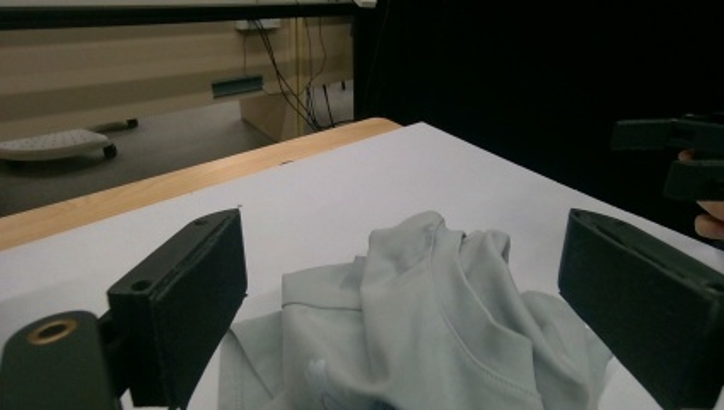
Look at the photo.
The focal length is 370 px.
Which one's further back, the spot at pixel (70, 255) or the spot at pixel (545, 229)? The spot at pixel (545, 229).
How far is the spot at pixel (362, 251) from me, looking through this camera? Around 0.358 meters.
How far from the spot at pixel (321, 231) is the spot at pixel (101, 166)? Around 1.589 meters.
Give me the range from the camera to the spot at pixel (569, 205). Around 0.450 meters.
